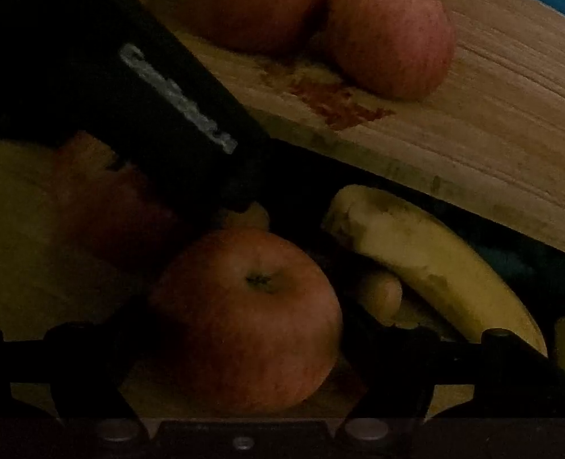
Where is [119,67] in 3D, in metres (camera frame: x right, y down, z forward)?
(-0.029, -0.029, 0.069)

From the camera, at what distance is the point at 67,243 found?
183 mm

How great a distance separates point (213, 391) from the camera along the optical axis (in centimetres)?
11.0

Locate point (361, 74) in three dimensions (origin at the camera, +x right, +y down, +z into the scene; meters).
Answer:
(0.038, -0.071, 0.186)

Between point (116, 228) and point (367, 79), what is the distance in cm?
12.9

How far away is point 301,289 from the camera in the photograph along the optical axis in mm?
118

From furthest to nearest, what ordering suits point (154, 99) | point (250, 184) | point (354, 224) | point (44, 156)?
1. point (44, 156)
2. point (354, 224)
3. point (250, 184)
4. point (154, 99)

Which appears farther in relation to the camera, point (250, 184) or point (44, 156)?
point (44, 156)

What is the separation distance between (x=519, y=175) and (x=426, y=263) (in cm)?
6.8

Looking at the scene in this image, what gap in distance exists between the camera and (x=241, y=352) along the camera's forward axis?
10.7 centimetres

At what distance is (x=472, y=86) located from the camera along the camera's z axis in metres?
0.22

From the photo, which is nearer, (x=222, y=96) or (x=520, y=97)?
(x=222, y=96)

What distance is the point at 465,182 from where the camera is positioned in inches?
6.60

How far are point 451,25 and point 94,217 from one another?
17.8 cm

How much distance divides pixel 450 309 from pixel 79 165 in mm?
170

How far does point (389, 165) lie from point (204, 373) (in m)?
0.11

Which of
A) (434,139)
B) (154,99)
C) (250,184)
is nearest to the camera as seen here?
(154,99)

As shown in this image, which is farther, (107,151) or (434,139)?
(434,139)

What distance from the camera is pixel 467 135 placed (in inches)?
7.53

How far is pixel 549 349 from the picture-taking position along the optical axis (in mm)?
191

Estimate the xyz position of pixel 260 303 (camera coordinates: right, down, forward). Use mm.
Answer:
(-6, 20, 112)

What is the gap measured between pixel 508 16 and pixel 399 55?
0.10 metres

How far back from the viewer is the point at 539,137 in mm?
210
